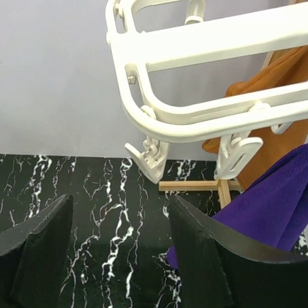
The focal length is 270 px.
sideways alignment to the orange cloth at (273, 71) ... Right 0.161 m.
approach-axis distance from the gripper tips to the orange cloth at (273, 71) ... 0.174 m.
